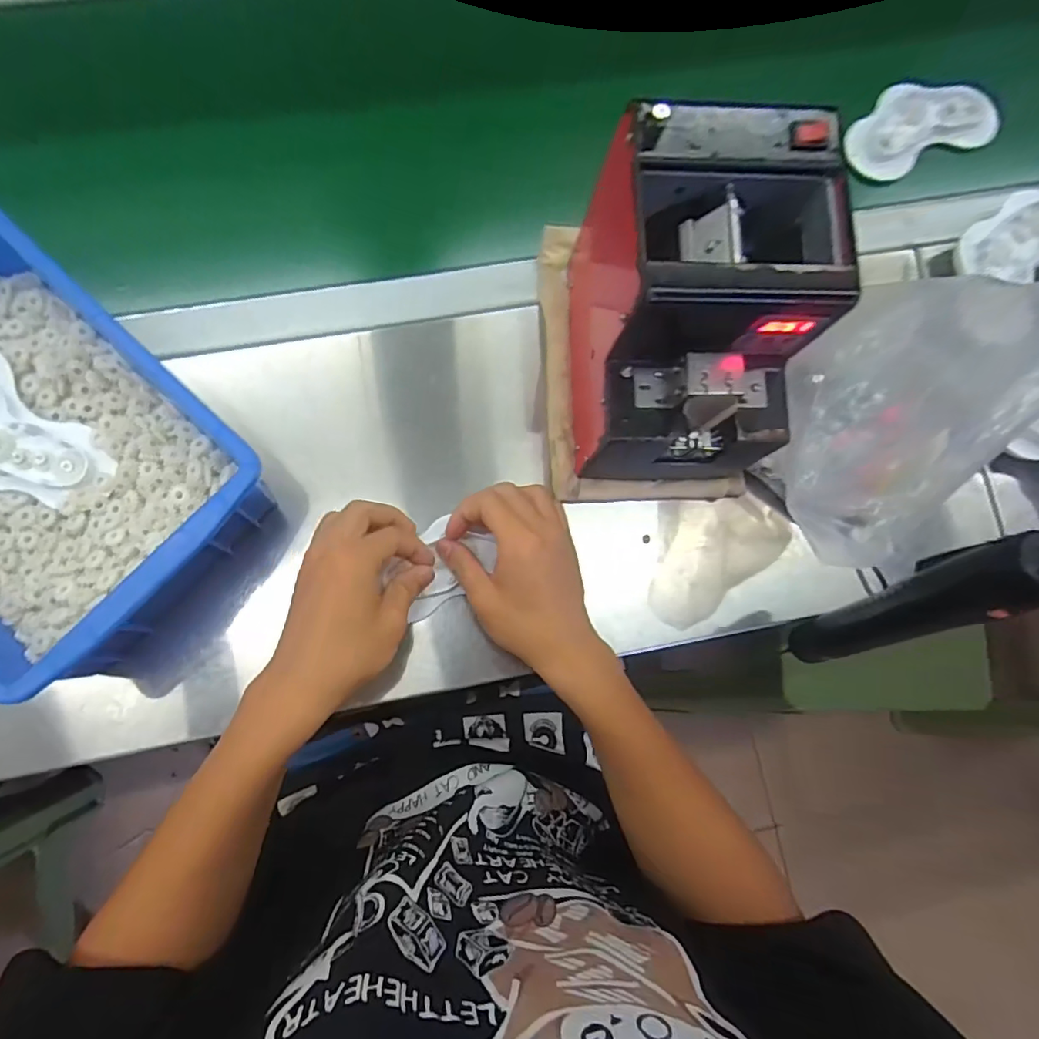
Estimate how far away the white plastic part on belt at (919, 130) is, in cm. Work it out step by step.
Edges: (844, 155), (990, 96)
Actual span ≈ 14.6 cm
Span in pixels = √((990 - 844)² + (155 - 96)²) = 157 px
Focal length ≈ 540 px
Depth = focal length × actual span / span in pixels = 540 × 14.6 / 157 = 50.2 cm
